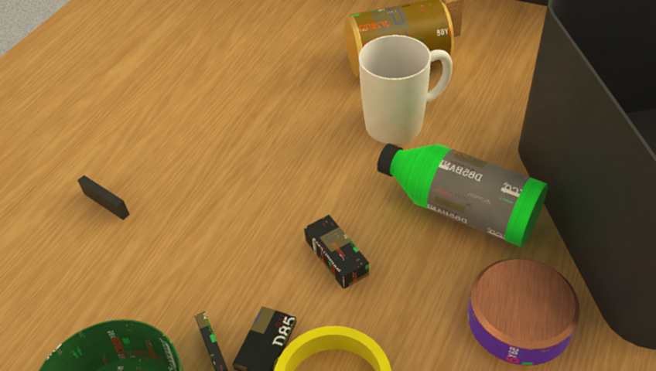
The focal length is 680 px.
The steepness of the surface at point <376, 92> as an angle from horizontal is 89°.
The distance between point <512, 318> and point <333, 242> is 17 cm.
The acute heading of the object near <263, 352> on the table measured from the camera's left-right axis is 69°.
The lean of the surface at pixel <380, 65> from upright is 2°.
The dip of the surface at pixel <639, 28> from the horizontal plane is 90°.
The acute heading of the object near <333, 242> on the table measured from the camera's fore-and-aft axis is 28°.
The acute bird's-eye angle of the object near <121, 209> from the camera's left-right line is 37°.
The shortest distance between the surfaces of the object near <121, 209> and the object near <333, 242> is 18 cm.
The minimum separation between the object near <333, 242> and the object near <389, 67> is 12 cm.
